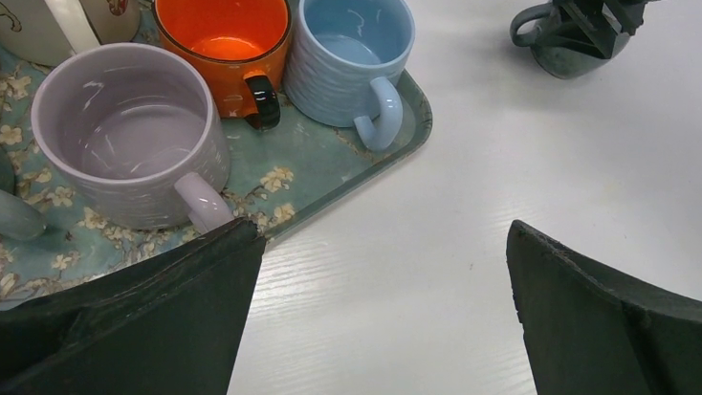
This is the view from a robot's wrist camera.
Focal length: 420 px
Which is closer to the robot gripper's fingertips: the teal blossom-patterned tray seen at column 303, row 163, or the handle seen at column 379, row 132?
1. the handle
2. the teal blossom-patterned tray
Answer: 1.
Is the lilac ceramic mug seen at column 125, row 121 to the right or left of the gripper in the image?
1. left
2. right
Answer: 1.
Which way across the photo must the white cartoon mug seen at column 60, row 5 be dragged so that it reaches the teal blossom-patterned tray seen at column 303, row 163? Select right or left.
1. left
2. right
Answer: 2.
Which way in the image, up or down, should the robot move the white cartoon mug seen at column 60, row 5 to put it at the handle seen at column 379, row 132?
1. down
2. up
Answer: 1.
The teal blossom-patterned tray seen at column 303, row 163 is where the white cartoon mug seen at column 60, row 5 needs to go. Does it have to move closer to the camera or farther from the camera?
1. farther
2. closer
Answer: 1.
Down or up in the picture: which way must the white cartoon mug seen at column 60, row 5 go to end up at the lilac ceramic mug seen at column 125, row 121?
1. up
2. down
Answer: 2.
